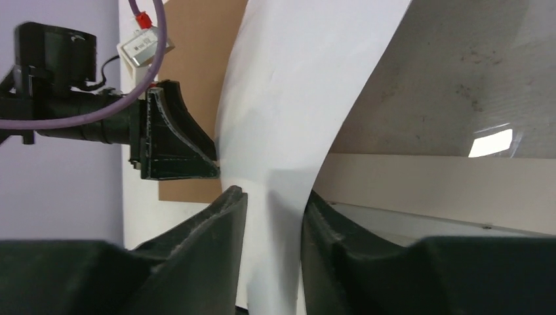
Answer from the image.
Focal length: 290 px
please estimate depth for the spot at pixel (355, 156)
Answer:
about 11.8 inches
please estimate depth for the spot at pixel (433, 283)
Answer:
about 1.3 inches
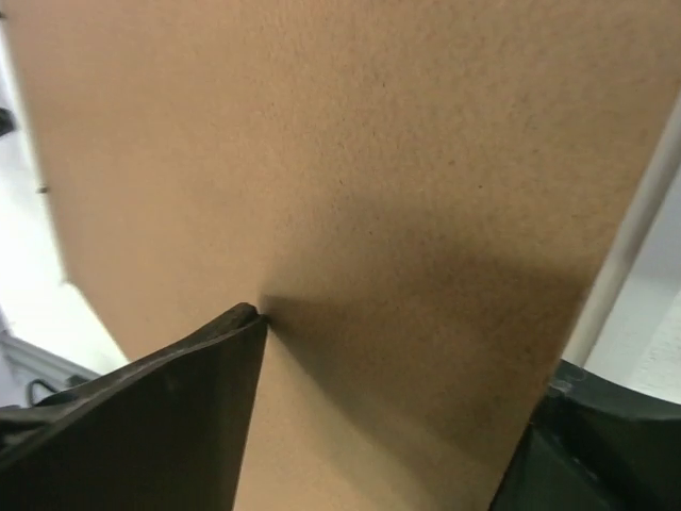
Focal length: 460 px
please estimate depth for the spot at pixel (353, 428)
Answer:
about 5.0 inches
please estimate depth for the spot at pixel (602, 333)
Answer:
about 7.5 inches
